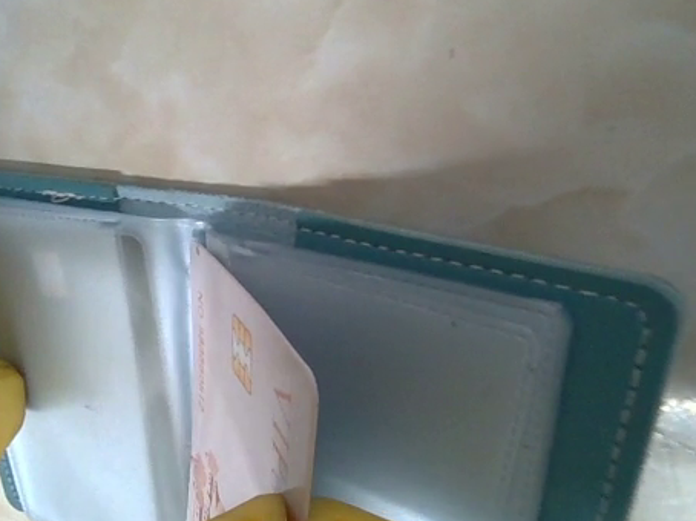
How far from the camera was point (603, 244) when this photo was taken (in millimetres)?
93

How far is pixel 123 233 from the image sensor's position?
4.54 inches

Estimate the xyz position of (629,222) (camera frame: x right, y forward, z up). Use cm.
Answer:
(4.0, 9.1, 0.5)

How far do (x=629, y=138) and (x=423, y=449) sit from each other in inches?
2.50

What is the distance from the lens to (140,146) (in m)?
0.12

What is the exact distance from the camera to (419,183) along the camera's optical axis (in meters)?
0.10

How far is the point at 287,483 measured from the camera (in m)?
0.08

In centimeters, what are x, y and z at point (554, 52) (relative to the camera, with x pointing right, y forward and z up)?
(2.8, 8.7, 2.9)

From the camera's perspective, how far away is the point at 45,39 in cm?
11.7

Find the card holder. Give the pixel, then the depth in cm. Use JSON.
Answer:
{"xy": [610, 370], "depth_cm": 9.8}

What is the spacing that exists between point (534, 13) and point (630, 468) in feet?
0.24

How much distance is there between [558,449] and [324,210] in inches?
2.27

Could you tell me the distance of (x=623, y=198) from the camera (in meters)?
0.09

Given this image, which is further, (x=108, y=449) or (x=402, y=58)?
(x=108, y=449)

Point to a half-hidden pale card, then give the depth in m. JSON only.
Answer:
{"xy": [252, 402], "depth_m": 0.095}

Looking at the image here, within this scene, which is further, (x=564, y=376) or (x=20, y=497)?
(x=20, y=497)

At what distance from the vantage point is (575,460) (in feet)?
0.34

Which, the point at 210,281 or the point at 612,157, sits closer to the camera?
the point at 612,157
